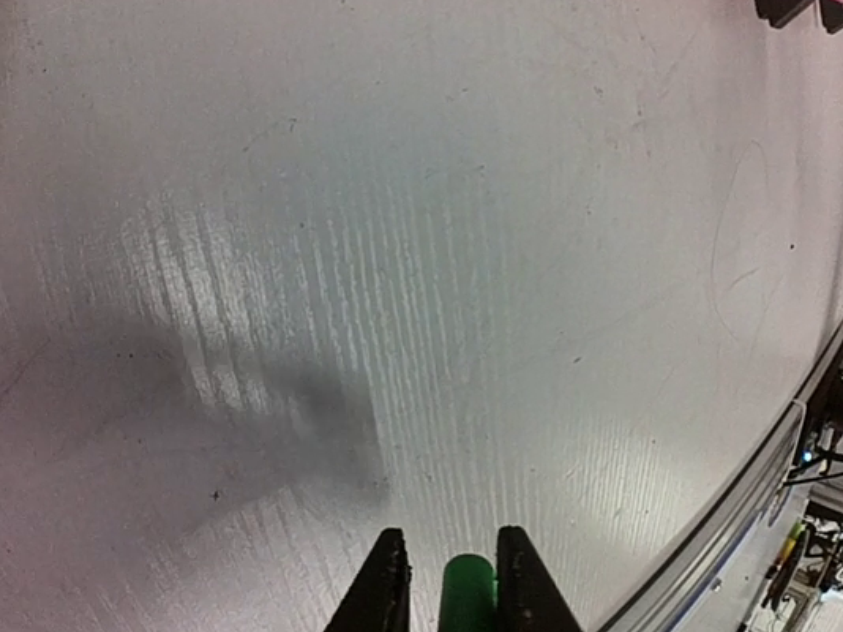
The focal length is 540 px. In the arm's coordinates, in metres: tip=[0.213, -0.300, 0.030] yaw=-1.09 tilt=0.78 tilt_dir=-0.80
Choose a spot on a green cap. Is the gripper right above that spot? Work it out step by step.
Green cap: pixel (468, 607)
Spot straight below the gripper: (461, 545)
Offset right in the image ≈ -0.009 m
Offset up in the image ≈ -0.002 m
Image right, in the arm's axes = (cos(yaw), sin(yaw)) = (cos(-1.09), sin(-1.09)) = (0.462, -0.887)
Image up, in the arm's axes = (-sin(yaw), cos(yaw)) = (0.887, 0.462)
Move = offset right * image right + offset up * image up = -0.009 * (0.462, -0.887) + (-0.002) * (0.887, 0.462) = (-0.006, 0.007) m
Target = tip + move = (0.213, -0.300) + (-0.006, 0.007) = (0.207, -0.293) m
Length of the move = sqrt((-0.006)^2 + 0.007^2) = 0.009 m
Lined up (within 0.02 m)? 0.009 < 0.02, so yes
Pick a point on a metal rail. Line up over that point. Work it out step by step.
Metal rail: pixel (758, 473)
Spot straight below the gripper: (461, 545)
Offset right in the image ≈ 0.318 m
Offset up in the image ≈ -0.159 m (as if seen from straight overhead; perspective puts the point's pixel above the landing spot)
Image right, in the arm's axes = (cos(yaw), sin(yaw)) = (cos(-1.09), sin(-1.09)) = (0.462, -0.887)
Image up, in the arm's axes = (-sin(yaw), cos(yaw)) = (0.887, 0.462)
Move = offset right * image right + offset up * image up = 0.318 * (0.462, -0.887) + (-0.159) * (0.887, 0.462) = (0.006, -0.356) m
Target = tip + move = (0.213, -0.300) + (0.006, -0.356) = (0.219, -0.656) m
Length of the move = sqrt(0.006^2 + (-0.356)^2) = 0.356 m
Already lined up (within 0.02 m)? 0.356 >= 0.02, so no
